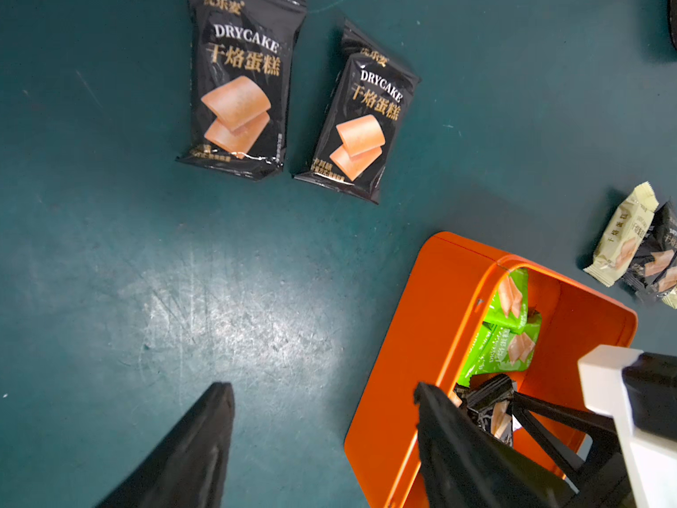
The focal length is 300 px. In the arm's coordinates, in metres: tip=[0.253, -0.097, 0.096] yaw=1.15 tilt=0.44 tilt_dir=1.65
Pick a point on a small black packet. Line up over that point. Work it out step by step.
Small black packet: at (664, 252)
Going straight down, the gripper lands at: (268, 291)
Error right in the image ≈ 0.386 m
Error up in the image ≈ -0.020 m (measured parallel to the ground, though from here the point appears above the landing spot)
Image right, in the arm's axes = (cos(yaw), sin(yaw)) = (cos(1.15), sin(1.15)) = (0.408, 0.913)
Image up, in the arm's axes = (-sin(yaw), cos(yaw)) = (-0.913, 0.408)
Move = error right × image right + error up × image up = 0.386 × (0.408, 0.913) + (-0.020) × (-0.913, 0.408) = (0.176, 0.344) m
Goal = tip + move = (0.253, -0.097) + (0.176, 0.344) = (0.429, 0.247) m
Length of the move = √(0.176² + 0.344²) = 0.386 m
Lined up before moving (within 0.02 m)? 0.386 ≥ 0.02, so no
